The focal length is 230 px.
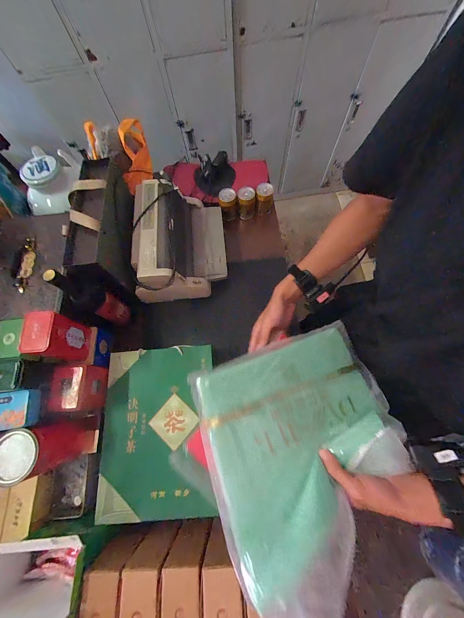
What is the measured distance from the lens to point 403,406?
1.313ft

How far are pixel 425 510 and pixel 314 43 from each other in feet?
4.677

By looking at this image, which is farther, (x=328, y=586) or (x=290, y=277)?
(x=290, y=277)

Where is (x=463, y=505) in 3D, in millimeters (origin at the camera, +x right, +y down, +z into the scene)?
(299, 255, 301)

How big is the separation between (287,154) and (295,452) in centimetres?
149.3

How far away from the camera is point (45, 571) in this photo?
0.463m

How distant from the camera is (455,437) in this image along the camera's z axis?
34.8 centimetres

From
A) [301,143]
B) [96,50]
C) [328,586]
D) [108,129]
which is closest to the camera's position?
[328,586]

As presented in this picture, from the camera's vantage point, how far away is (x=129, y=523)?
497mm

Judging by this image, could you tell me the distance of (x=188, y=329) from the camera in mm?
717

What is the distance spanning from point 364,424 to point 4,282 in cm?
79.2

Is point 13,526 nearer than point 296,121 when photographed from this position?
Yes

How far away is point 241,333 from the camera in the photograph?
744 millimetres

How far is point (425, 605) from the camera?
987 mm

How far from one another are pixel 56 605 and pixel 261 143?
5.857ft

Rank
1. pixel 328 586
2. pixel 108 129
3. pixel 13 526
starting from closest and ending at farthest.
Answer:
pixel 328 586 → pixel 13 526 → pixel 108 129

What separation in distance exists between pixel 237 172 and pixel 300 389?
0.838 meters

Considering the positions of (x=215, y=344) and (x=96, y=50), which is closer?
(x=215, y=344)

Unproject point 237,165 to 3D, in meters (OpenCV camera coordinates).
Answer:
(0.022, -0.543, 0.879)

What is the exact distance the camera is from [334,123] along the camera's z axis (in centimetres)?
125.3

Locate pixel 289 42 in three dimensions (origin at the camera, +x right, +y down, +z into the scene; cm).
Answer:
(23.1, -107.1, 93.3)

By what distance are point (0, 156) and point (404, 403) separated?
6.608 feet

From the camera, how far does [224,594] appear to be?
1.299 feet
